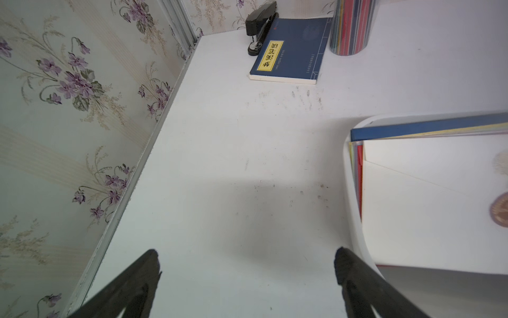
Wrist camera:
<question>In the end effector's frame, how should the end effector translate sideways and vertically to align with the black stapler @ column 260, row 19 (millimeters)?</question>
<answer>Shift 19 millimeters to the right and 158 millimeters up.</answer>
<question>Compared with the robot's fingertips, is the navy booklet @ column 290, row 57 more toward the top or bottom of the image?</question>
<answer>The navy booklet @ column 290, row 57 is closer to the top edge than the robot's fingertips.</answer>
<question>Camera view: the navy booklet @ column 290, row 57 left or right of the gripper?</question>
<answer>Pretty sure it's right.</answer>
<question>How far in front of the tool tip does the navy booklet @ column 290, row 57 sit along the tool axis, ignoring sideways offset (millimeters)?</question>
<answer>Roughly 331 millimeters ahead of the tips.</answer>
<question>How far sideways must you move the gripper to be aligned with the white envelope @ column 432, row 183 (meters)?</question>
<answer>Roughly 0.148 meters to the right.</answer>
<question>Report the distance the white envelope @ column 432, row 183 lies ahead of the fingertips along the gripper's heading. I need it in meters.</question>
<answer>About 0.057 meters, forward only.</answer>
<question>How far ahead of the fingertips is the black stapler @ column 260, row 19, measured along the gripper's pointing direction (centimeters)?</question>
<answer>Still 37.7 centimeters.</answer>
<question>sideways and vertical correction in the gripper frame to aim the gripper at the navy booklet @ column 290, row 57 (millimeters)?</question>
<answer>The in-plane displacement from the gripper axis to the navy booklet @ column 290, row 57 amounts to 76 millimeters to the right and 92 millimeters up.</answer>
